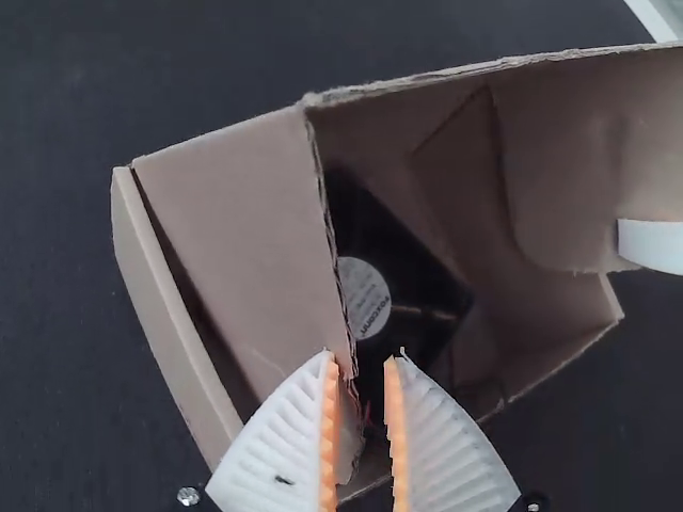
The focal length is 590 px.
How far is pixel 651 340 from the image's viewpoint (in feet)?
1.212

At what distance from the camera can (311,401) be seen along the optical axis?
13.7 cm

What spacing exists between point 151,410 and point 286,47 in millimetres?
229

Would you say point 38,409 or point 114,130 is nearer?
point 38,409

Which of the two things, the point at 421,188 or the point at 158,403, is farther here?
the point at 421,188

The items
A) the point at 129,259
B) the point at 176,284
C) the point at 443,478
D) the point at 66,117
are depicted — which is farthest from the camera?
the point at 66,117

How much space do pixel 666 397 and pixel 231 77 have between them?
354 mm

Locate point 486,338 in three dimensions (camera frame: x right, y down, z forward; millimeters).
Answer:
(64, 39, 315)

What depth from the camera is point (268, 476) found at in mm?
113

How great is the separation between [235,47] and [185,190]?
0.654 feet

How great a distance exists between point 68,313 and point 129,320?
0.030m

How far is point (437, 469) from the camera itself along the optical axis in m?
0.118

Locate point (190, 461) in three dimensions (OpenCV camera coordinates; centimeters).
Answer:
(-7.7, 8.4, 23.2)

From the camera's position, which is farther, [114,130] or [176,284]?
[114,130]

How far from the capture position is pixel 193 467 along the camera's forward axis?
231 mm

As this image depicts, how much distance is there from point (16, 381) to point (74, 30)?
0.210 m

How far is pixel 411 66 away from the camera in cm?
37.5

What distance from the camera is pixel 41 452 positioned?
0.671 ft

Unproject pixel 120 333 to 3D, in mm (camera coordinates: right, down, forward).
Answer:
(-111, 30, 241)

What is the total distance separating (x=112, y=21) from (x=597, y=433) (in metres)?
0.389

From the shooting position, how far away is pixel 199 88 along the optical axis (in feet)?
0.999

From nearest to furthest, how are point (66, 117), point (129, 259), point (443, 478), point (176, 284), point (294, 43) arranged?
point (443, 478) < point (176, 284) < point (129, 259) < point (66, 117) < point (294, 43)

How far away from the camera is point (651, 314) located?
1.245 ft
